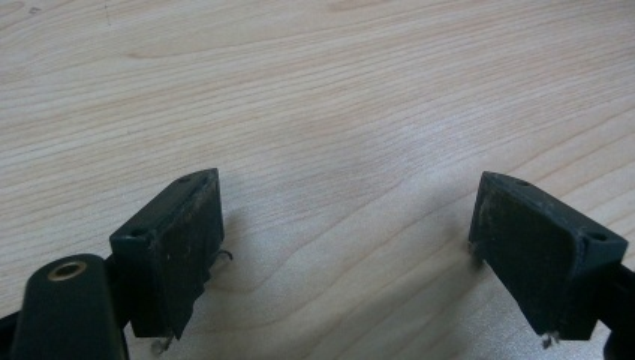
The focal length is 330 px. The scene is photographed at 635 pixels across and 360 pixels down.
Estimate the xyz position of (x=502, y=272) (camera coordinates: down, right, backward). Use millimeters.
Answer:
(23, 46, -80)

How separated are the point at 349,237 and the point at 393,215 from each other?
1.7 centimetres

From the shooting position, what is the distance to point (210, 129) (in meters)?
0.13

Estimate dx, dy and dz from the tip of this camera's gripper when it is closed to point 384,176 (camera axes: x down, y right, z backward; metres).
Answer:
(-0.009, 0.015, -0.005)

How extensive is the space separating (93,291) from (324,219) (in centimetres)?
7.1

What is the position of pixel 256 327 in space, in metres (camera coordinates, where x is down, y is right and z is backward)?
(0.044, -0.018, -0.096)

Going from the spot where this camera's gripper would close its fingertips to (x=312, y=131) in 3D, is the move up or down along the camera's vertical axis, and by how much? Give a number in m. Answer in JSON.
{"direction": "up", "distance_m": 0.026}

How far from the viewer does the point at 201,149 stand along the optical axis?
123 millimetres

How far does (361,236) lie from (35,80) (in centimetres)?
15.0

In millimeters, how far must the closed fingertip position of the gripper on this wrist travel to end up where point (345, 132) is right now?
29

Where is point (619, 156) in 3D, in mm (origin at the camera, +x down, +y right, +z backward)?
(-9, 113, -121)

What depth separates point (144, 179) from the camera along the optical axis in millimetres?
117

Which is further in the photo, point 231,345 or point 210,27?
point 210,27

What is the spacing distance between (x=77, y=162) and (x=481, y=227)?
0.14 meters

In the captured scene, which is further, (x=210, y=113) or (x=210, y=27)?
(x=210, y=27)

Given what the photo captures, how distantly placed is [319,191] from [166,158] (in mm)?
58

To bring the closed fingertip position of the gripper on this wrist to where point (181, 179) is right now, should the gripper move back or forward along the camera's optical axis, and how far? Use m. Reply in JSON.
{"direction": "back", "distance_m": 0.027}

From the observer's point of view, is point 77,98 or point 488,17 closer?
point 77,98

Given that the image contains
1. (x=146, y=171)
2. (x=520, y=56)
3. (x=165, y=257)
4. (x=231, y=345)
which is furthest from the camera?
(x=520, y=56)

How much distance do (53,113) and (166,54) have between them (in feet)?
0.17

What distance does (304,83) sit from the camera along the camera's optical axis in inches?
5.39

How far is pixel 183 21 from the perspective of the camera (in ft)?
0.50

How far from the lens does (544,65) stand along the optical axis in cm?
14.2

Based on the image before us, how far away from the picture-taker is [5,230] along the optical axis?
0.11m

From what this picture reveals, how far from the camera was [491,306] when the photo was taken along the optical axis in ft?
0.33

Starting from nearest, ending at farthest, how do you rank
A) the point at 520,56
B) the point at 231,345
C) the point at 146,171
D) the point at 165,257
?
the point at 165,257
the point at 231,345
the point at 146,171
the point at 520,56

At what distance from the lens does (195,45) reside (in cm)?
14.6
